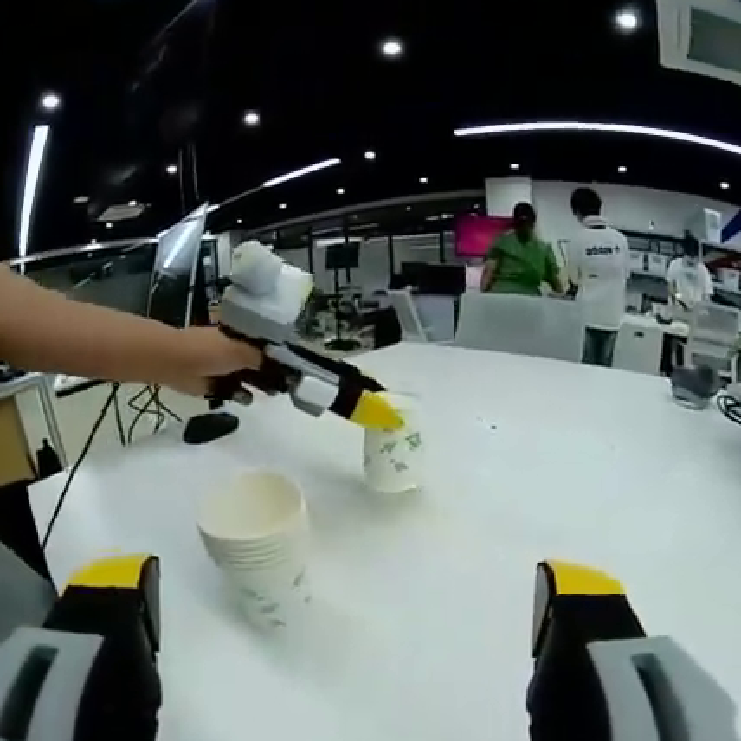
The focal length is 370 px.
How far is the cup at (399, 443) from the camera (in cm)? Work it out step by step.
Physical size ≈ 5.7 cm
Edges: (364, 443), (421, 443)
Size in the image = 421 - 364 = 57 px
Distance from the camera = focal length × physical size / size in the image = 370 × 5.7 / 57 = 37.0 cm
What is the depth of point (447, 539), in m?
0.329
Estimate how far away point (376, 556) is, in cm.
31.4
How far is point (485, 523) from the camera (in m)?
0.343
